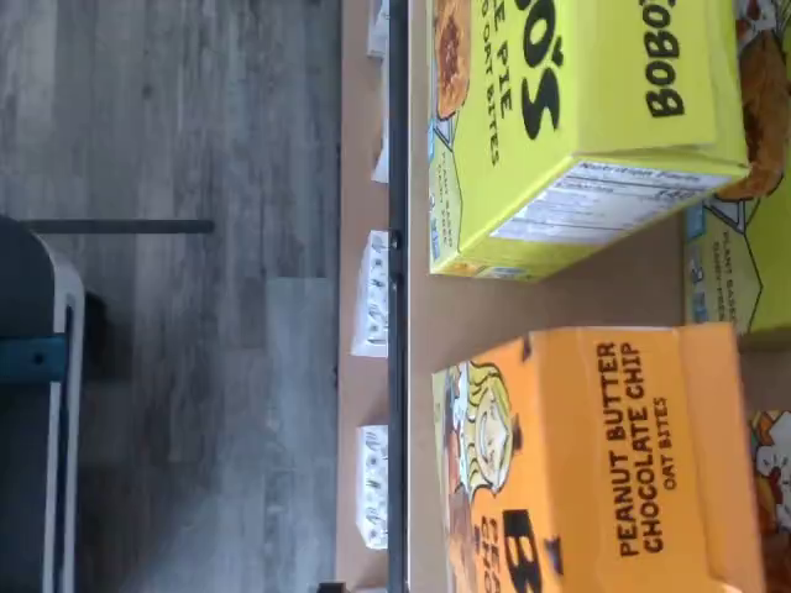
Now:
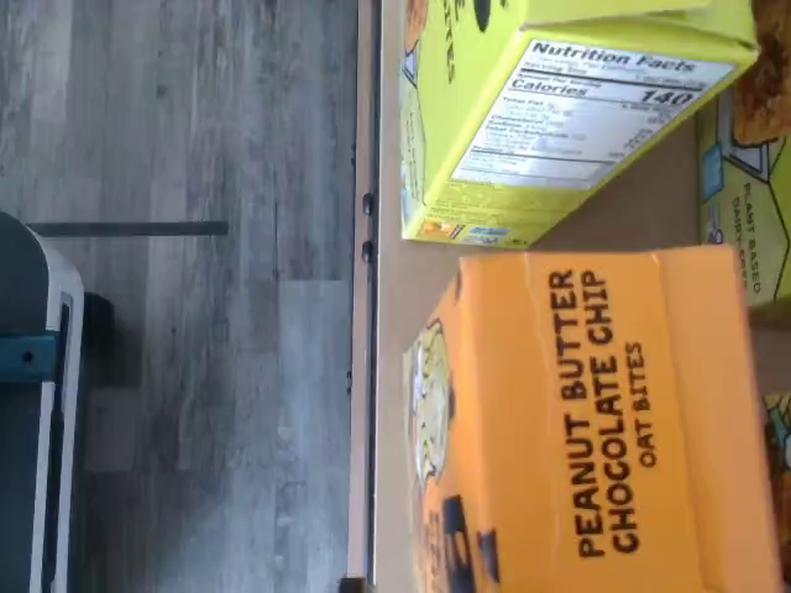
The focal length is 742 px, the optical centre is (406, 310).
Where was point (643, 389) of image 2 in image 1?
[666, 432]
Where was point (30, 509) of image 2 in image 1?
[41, 504]
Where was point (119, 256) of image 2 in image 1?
[107, 253]
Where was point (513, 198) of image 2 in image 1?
[537, 250]
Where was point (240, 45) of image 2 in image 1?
[225, 45]
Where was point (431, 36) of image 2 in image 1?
[472, 117]
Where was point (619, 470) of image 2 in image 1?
[649, 492]
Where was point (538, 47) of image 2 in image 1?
[583, 165]
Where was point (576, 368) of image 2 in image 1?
[617, 416]
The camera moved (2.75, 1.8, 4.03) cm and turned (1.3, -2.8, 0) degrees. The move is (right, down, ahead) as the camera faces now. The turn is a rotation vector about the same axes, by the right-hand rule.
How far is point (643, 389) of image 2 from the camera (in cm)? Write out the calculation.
Match in image 1: (666, 432)
Lens distortion: small
Without the rotation = (666, 432) rotated by (-1.3, 2.8, 0) degrees = (709, 452)
Shift in x = 709 - 643 = 66 px
Pixels from centre = 709 - 406 = 303 px
Depth = (focal length * move right - pixels from centre * move ahead) / shift = (742 * 2.75 - 303 * 4.03) / 66 = (2040.5 - 1221.09) / 66 = 819.41 / 66 = 12.4 cm
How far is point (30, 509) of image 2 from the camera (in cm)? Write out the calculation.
Match in image 1: (41, 504)
Lens distortion: small
Without the rotation = (41, 504) rotated by (-1.3, 2.8, 0) degrees = (83, 518)
Shift in x = 83 - 30 = 53 px
Pixels from centre = 83 - 406 = -323 px
Depth = (focal length * move right - pixels from centre * move ahead) / shift = (742 * 2.75 - (-323) * 4.03) / 53 = (2040.5 - (-1301.69)) / 53 = 3342.19 / 53 = 63.1 cm
